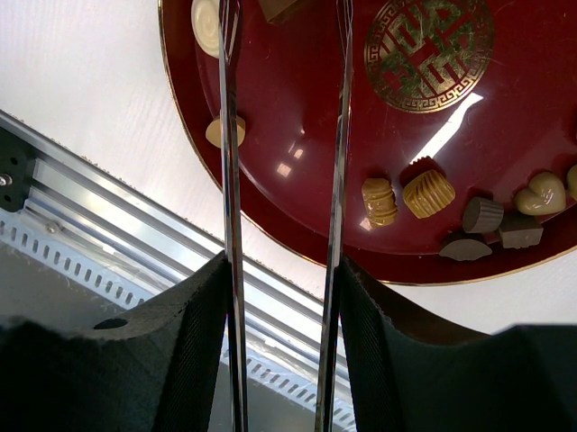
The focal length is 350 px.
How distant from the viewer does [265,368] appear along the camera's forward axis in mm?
354

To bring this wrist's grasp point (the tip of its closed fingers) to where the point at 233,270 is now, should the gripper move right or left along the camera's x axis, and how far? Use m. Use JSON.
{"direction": "left", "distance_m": 0.019}

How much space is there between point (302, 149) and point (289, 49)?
2.48 inches

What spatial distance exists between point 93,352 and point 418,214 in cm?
20.7

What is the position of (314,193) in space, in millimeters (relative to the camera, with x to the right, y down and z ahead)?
(17, -16, 253)

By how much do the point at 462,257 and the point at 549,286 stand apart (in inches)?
3.07

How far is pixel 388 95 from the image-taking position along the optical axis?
214 millimetres

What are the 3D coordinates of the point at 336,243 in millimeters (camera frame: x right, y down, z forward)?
(19, 11, 146)

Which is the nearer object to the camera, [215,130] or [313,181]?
[215,130]

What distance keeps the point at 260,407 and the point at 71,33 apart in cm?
38.5

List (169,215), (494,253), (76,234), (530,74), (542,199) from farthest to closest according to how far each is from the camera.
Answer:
(76,234)
(169,215)
(494,253)
(542,199)
(530,74)

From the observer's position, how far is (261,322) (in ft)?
1.07

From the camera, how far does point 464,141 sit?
0.22 m

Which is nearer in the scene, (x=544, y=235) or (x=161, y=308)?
(x=161, y=308)

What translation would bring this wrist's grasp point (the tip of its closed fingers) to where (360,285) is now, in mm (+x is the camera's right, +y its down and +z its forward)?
(23, 2, -47)

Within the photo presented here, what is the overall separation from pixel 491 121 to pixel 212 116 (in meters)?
0.18

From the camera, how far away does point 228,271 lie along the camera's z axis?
13.0cm

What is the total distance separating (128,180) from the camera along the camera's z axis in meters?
0.28

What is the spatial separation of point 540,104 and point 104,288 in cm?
37.9

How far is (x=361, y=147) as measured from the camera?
23.1 cm

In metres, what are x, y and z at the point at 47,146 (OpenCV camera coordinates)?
(-0.192, -0.055, 0.277)

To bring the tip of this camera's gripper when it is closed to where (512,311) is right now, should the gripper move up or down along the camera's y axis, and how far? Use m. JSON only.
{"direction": "down", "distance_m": 0.058}

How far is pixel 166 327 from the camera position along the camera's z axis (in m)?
0.07

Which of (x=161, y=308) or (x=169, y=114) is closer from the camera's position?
(x=161, y=308)

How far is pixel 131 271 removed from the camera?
1.064 ft

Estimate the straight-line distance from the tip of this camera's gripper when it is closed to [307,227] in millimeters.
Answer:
118

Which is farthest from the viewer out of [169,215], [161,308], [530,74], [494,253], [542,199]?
[169,215]
